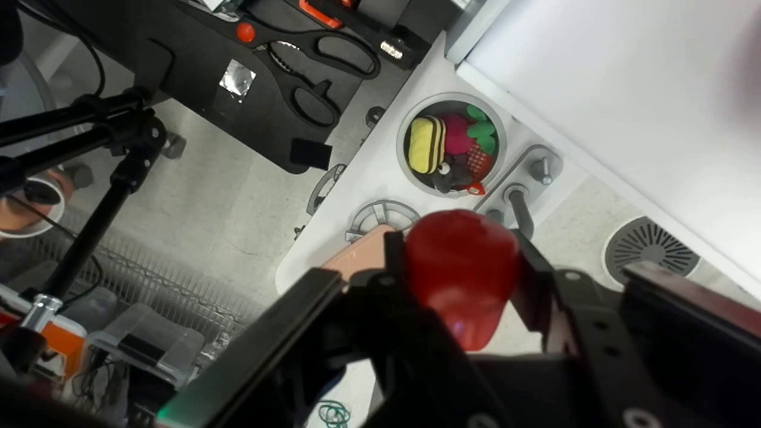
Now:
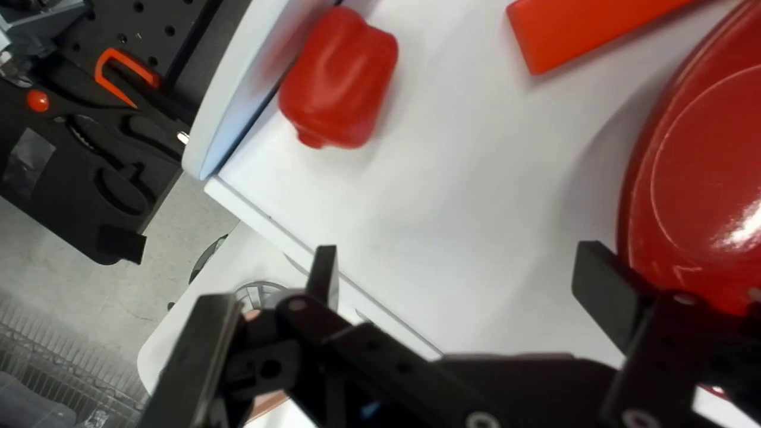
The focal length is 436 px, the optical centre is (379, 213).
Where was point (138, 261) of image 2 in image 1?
[325, 168]
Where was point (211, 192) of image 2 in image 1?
[462, 74]
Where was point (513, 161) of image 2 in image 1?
[733, 19]
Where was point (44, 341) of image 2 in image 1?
[168, 277]
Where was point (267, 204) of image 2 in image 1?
[507, 80]
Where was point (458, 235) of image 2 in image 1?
[675, 91]
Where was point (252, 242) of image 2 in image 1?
[376, 163]
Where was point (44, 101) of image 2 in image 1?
[250, 32]
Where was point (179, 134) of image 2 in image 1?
[382, 43]
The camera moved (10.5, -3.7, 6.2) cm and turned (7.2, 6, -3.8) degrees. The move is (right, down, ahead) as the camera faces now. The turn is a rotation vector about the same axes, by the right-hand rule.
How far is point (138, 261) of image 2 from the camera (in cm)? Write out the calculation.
Same point in image 1: (325, 168)
Lens distortion: small
With the camera's turn undone = (325, 168) rotated by (-7.2, -6, 3.8) degrees = (280, 218)
Disparity in x = 280 - 138 = 142 px
Pixels from centre = 280 - 379 = -99 px
Depth = (focal length * move right - pixels from centre * move ahead) / disparity = (436 * 10.5 - (-99) * 6.2) / 142 = (4578 - (-613.8)) / 142 = 5191.8 / 142 = 36.6 cm
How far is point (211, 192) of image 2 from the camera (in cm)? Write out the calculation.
Same point in image 1: (462, 74)
Lens distortion: small
With the camera's turn undone = (462, 74) rotated by (-7.2, -6, 3.8) degrees = (420, 138)
Disparity in x = 420 - 211 = 209 px
Pixels from centre = 420 - 379 = 41 px
Depth = (focal length * move right - pixels from centre * move ahead) / disparity = (436 * 10.5 - 41 * 6.2) / 209 = (4578 - 254.2) / 209 = 4323.8 / 209 = 20.7 cm
